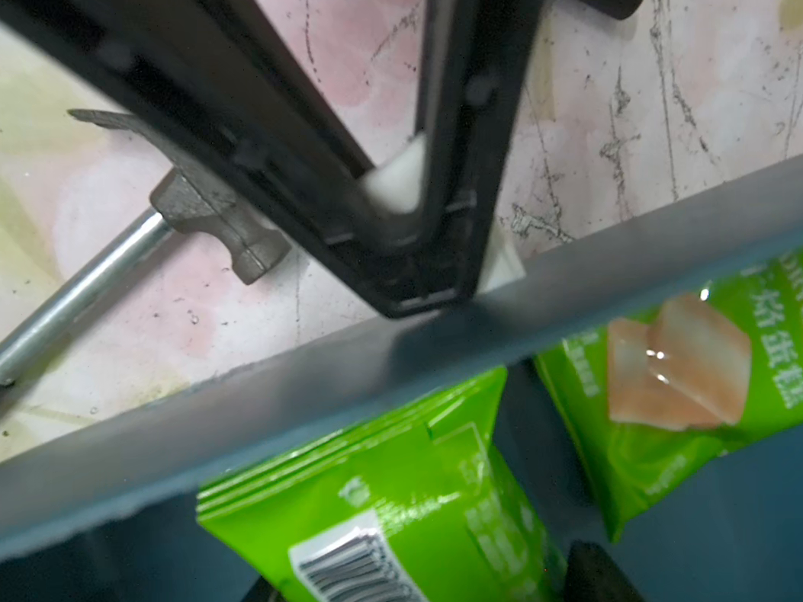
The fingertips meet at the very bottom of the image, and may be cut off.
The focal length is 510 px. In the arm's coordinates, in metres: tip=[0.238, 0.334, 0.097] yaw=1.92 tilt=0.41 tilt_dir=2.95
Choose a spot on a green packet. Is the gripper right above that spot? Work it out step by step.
Green packet: at (406, 572)
Where the gripper would land: (436, 578)
Offset right in the image: about -0.008 m
Offset up in the image: about 0.013 m
Image right, in the arm's axes = (cos(yaw), sin(yaw)) = (cos(1.92), sin(1.92)) = (-0.342, 0.940)
Image up, in the arm's axes = (-sin(yaw), cos(yaw)) = (-0.940, -0.342)
Move = offset right * image right + offset up * image up = -0.008 * (-0.342, 0.940) + 0.013 * (-0.940, -0.342) = (-0.009, -0.012) m
Target = tip + move = (0.238, 0.334) + (-0.009, -0.012) = (0.229, 0.322) m
Length of the move = sqrt((-0.009)^2 + (-0.012)^2) = 0.015 m
Lined up (within 0.02 m)? 0.015 < 0.02, so yes
